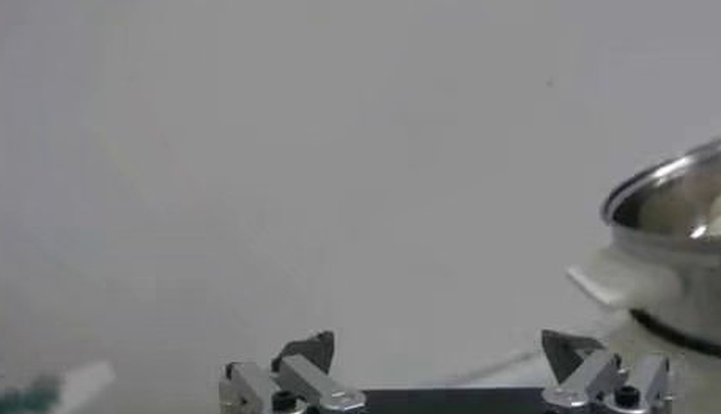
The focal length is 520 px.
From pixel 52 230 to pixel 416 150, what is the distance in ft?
1.506

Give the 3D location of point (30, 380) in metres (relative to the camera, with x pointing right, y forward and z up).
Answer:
(-0.421, 0.697, -0.223)

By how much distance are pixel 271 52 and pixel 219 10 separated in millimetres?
76

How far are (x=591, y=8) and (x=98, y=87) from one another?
0.597 metres

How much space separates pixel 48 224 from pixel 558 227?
633 millimetres

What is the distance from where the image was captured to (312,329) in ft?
2.190

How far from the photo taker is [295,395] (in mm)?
160

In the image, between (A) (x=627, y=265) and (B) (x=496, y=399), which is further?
(A) (x=627, y=265)

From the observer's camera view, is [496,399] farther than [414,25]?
No

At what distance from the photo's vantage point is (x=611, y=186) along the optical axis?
62.8 centimetres

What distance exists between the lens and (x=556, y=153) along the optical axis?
2.057ft

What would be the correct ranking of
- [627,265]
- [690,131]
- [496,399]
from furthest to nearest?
[690,131], [627,265], [496,399]

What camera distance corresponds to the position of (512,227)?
63.9 cm

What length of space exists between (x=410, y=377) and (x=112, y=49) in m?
0.540

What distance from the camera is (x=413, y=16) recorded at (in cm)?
62.0

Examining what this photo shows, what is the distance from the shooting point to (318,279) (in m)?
0.660

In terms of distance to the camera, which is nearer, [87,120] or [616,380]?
[616,380]

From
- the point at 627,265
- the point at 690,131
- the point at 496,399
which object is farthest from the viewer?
the point at 690,131

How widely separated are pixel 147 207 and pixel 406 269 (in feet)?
1.081

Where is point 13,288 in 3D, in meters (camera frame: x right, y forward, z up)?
(-0.431, 0.684, -0.103)

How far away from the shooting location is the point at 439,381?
66.4cm

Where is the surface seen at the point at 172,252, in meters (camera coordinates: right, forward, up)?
(-0.232, 0.667, -0.057)

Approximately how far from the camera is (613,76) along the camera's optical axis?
0.614m
